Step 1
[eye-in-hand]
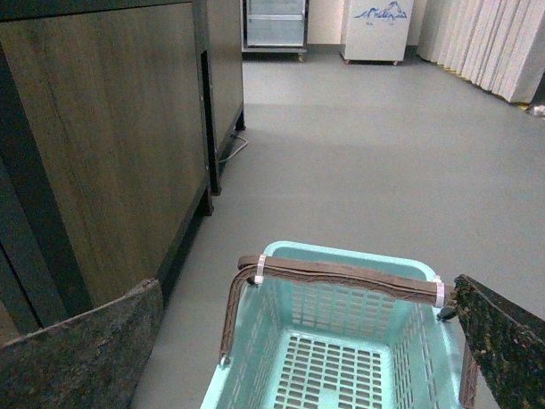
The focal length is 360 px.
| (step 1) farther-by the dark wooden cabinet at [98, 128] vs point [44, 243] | 10.5 cm. |
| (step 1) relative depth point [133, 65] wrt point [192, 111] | -34.1 cm. |
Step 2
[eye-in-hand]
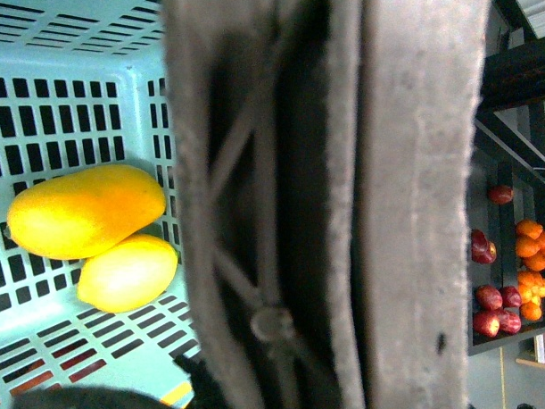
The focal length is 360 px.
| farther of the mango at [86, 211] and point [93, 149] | Point [93, 149]. |
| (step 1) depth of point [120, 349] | 8.1 cm. |
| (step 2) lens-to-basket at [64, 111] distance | 27.6 cm. |
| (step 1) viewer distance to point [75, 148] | 41.0 cm. |
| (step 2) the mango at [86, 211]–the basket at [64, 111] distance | 8.8 cm. |
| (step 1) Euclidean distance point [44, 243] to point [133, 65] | 32.8 cm. |
